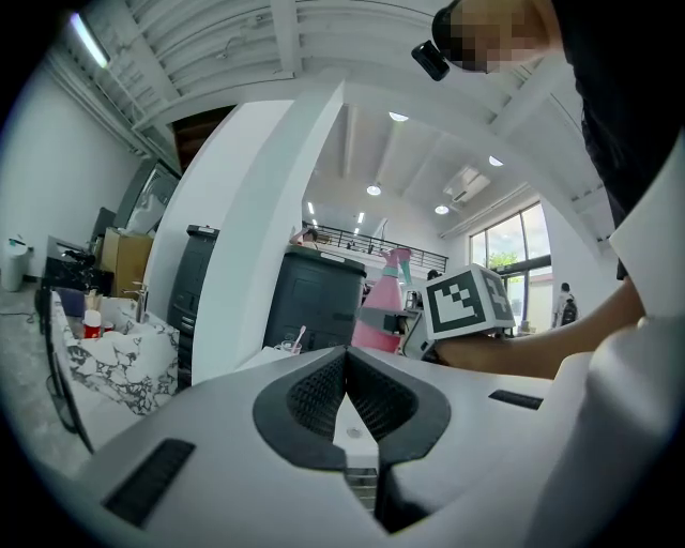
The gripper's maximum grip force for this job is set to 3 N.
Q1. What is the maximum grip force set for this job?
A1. 3 N

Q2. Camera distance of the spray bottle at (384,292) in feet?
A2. 0.9 ft, roughly.

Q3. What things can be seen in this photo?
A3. Gripper, pink bottle, dark bins, marble-patterned sink, faucet, cardboard box, marker block, people, window, ceiling lights

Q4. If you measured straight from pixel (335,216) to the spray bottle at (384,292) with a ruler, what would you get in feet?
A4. Straight line: 24.3 ft.

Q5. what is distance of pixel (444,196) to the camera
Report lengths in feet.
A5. Looks like 19.2 ft.

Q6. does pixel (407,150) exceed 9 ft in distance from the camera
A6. yes

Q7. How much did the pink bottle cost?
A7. I can't tell the pink bottle's price from a photo.

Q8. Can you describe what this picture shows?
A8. A fisheye view over a gripper with black textured fingers shows a bright white room with a marble-patterned sink, dark bins, a pink bottle, and a person leaning in from the right beside a block with a black-and-white marker.

